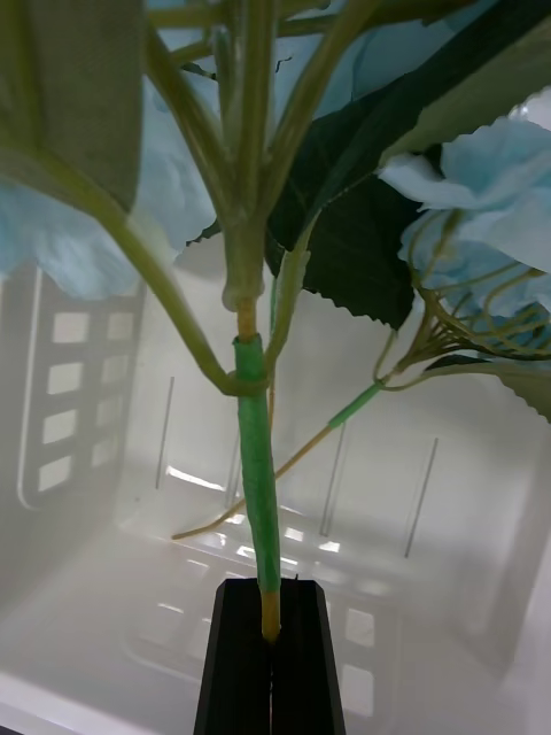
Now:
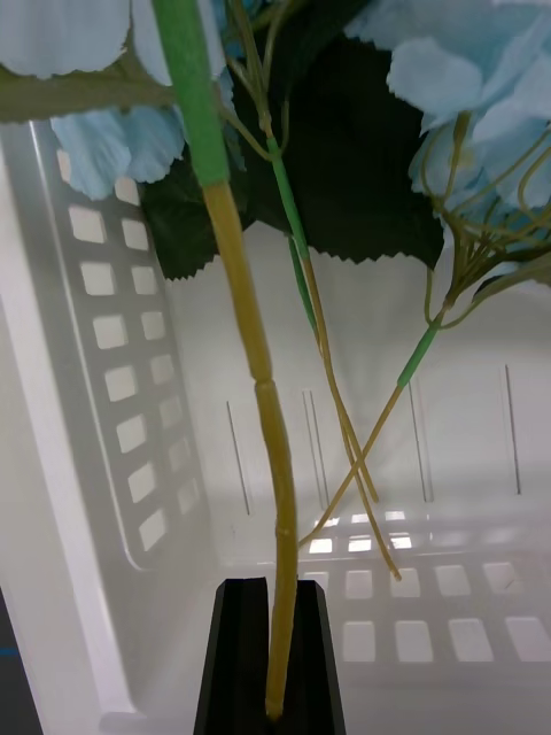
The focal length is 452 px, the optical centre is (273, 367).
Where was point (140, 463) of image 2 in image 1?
[64, 408]
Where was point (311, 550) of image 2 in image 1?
[202, 541]
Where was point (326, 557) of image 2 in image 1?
[212, 552]
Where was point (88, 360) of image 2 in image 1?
[43, 296]
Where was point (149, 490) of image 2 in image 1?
[64, 436]
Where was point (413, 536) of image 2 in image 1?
[298, 561]
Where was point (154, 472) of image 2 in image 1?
[76, 420]
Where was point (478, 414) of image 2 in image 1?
[395, 473]
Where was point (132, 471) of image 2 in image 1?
[52, 413]
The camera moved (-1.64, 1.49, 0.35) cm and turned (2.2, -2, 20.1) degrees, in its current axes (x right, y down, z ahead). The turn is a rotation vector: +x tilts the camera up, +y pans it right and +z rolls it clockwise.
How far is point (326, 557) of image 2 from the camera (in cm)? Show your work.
Match in image 1: (212, 552)
Lens distortion: small
Without the rotation = (212, 552) rotated by (-2.2, 2, -20.1) degrees = (298, 579)
Parallax in x = 298 - 326 = -28 px
Pixels from centre = 298 - 273 = 25 px
Depth = (focal length * move right - pixels from centre * move ahead) / parallax = (452 * (-1.64) - 25 * 0.35) / (-28) = (-741.28 - 8.75) / (-28) = -750.03 / (-28) = 26.8 cm
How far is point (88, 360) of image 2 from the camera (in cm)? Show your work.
Match in image 1: (43, 296)
Lens distortion: small
Without the rotation = (43, 296) rotated by (-2.2, 2, -20.1) degrees = (56, 393)
Parallax in y = 393 - 360 = 33 px
Pixels from centre = 393 - 367 = 26 px
Depth = (focal length * move down - pixels from centre * move ahead) / parallax = (452 * 1.49 - 26 * 0.35) / 33 = (673.48 - 9.1) / 33 = 664.38 / 33 = 20.1 cm
